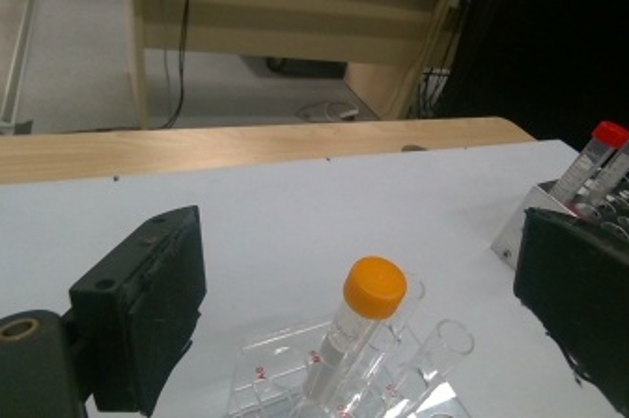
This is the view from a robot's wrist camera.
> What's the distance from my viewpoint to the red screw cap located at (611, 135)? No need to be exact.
It's 284 millimetres away.
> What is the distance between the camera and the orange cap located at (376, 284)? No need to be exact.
139 millimetres.
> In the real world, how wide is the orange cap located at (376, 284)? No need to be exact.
About 19 millimetres, judging by the image.
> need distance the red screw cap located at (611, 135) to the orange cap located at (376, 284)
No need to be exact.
Somewhere around 251 millimetres.
